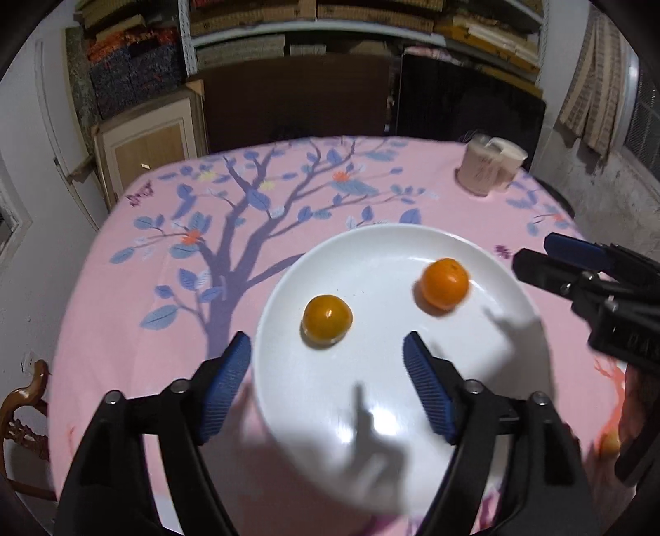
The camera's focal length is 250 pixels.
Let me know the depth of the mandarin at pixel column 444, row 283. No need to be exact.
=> Roughly 20 centimetres.
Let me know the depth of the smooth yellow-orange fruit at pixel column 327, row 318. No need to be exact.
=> Roughly 18 centimetres.
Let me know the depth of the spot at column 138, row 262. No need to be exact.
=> Roughly 26 centimetres.
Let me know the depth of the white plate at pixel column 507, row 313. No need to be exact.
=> Roughly 20 centimetres.
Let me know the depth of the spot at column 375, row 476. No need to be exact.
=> Roughly 13 centimetres.
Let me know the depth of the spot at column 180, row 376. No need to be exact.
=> Roughly 18 centimetres.
